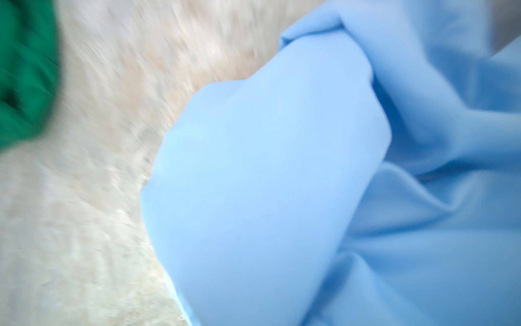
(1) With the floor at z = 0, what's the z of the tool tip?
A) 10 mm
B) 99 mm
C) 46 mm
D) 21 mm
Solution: B)
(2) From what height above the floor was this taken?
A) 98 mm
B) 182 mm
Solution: B)
